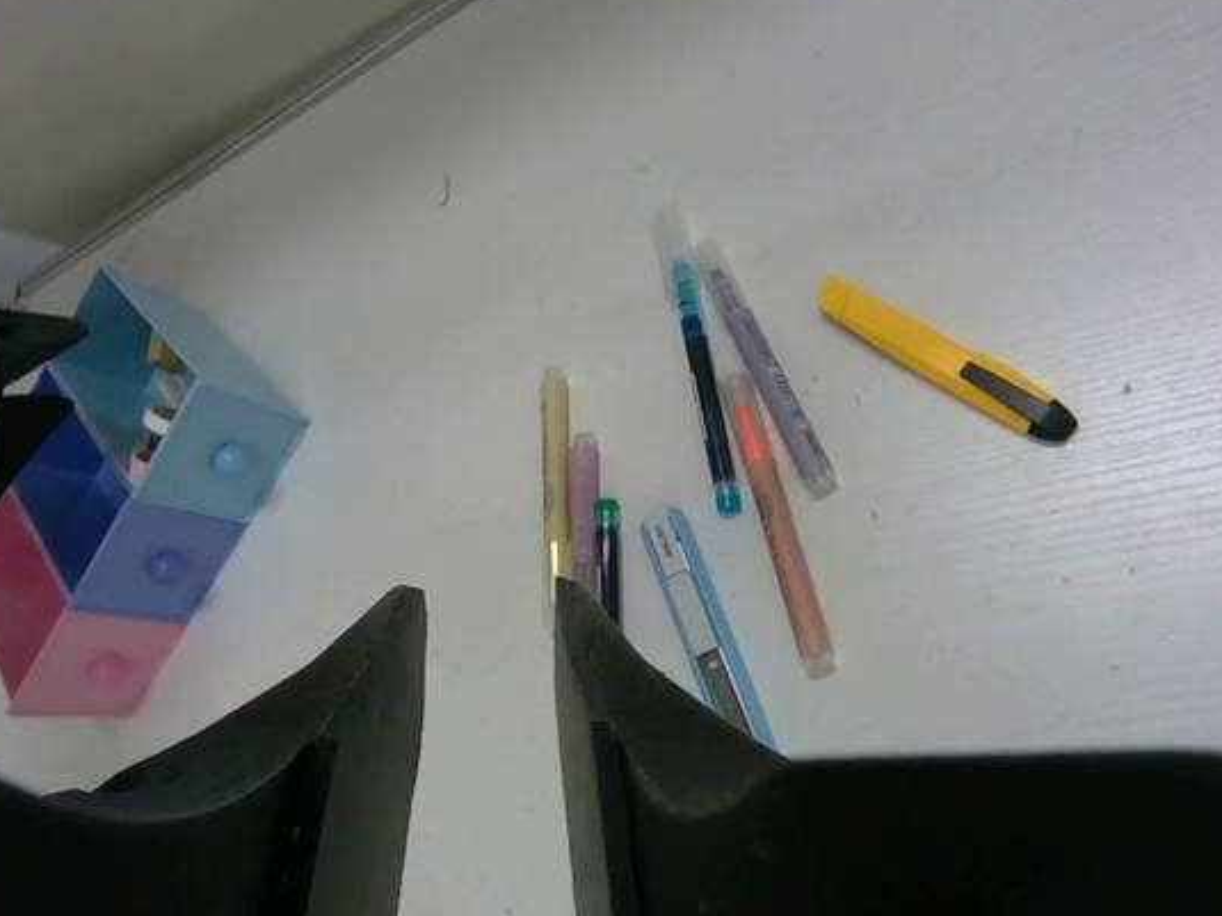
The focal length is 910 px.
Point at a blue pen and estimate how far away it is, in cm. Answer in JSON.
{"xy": [670, 227], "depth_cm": 40.0}
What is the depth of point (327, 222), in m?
0.551
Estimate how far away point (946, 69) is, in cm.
34.2
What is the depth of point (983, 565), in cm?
29.6
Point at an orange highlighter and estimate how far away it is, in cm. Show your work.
Location: (802, 606)
Endpoints: (733, 376), (824, 675)
Apparent size = √((824 − 733)² + (675 − 376)²) = 313 px
Physical size ≈ 12.0 cm
Depth = focal length × physical size / apparent size = 910 × 12.0 / 313 = 34.9 cm
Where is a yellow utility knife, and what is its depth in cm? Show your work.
Location: (969, 375)
Endpoints: (823, 290), (1073, 433)
Apparent size = √((1073 − 823)² + (433 − 290)²) = 288 px
Physical size ≈ 10.0 cm
Depth = focal length × physical size / apparent size = 910 × 10.0 / 288 = 31.6 cm
